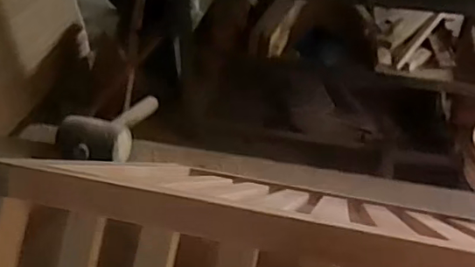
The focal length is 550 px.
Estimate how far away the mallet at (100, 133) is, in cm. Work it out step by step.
Edges: (55, 134), (157, 109)
Physical span ≈ 22.2 cm
Span in the image = √((157 − 55)² + (134 − 109)²) = 105 px
Distance from the camera = focal length × physical span / span in the image = 550 × 22.2 / 105 = 116.3 cm
